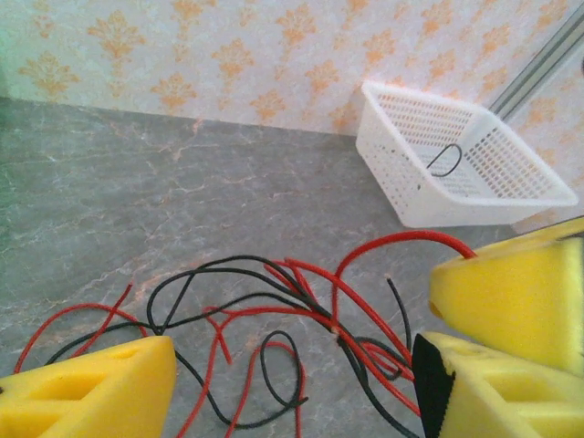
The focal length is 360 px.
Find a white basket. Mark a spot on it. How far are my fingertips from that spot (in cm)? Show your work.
Where the fingertips would meet: at (292, 352), depth ≈ 9.4 cm
White basket: at (499, 184), depth ≈ 68.6 cm
Ahead = object depth − fingertip depth = 68.6 − 9.4 = 59.2 cm
Right of the fingertips ≈ 40.7 cm
Down from the fingertips ≈ -10.2 cm
Total distance = √(ahead² + right² + down²) = √(59.2² + 40.7² + (-10.2)²) = 72.6 cm
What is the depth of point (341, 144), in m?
0.630
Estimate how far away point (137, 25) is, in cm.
41.0
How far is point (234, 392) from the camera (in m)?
0.305
